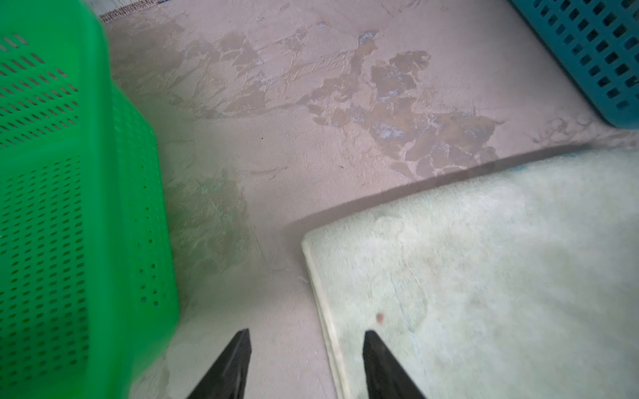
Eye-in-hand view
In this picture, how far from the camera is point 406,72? 21.4 cm
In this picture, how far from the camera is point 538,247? 16.8 cm
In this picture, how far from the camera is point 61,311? 17.7 cm
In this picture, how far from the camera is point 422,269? 17.0 cm
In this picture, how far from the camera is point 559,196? 17.5 cm
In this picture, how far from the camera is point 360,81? 21.6 cm
